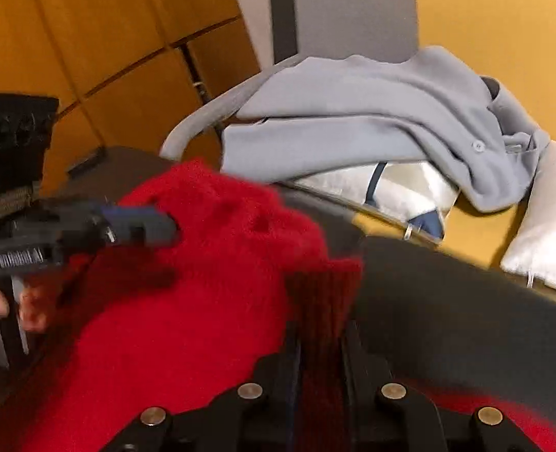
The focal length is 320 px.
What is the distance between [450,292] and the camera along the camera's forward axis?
19.6cm

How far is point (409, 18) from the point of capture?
1.762 feet

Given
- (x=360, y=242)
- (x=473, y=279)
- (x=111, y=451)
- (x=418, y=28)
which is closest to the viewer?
(x=111, y=451)

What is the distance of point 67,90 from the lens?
0.82 m

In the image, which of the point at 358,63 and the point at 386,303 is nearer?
the point at 386,303

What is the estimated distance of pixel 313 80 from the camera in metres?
0.63

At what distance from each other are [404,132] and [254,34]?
1.13m

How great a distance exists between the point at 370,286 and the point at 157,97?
1.13m

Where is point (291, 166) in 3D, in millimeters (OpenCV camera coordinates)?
(23, -107, 565)

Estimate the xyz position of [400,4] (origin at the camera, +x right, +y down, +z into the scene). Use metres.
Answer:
(0.249, -0.495, 0.534)

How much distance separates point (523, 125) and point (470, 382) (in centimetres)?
50.7

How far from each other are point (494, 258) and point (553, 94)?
35.4cm

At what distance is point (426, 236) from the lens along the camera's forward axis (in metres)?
0.43

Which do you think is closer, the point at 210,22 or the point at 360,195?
the point at 360,195

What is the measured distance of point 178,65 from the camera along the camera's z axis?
108.5 centimetres

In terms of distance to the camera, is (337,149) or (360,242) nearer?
(360,242)

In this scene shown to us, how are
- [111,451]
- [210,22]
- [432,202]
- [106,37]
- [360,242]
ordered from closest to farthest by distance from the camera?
[111,451], [360,242], [432,202], [106,37], [210,22]

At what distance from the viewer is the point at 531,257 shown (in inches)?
12.06

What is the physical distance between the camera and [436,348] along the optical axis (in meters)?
0.17

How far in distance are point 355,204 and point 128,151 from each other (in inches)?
21.06

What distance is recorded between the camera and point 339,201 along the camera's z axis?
0.54m

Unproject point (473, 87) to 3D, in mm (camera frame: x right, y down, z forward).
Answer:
(332, -252, 440)
